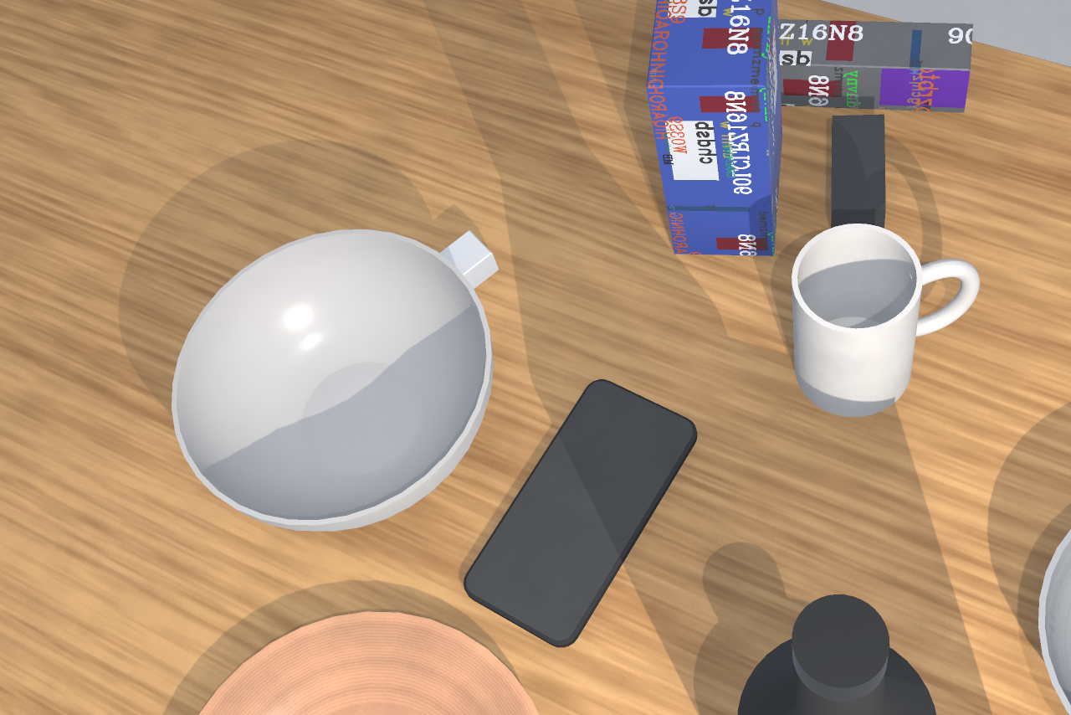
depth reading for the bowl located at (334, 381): 34.0 inches.
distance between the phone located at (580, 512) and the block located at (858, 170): 10.5 inches.
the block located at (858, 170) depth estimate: 33.0 inches.
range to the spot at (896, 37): 33.9 inches.
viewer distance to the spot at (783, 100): 35.4 inches.
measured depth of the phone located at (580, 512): 31.0 inches.
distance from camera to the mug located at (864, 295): 31.4 inches.
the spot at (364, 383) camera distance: 33.8 inches.
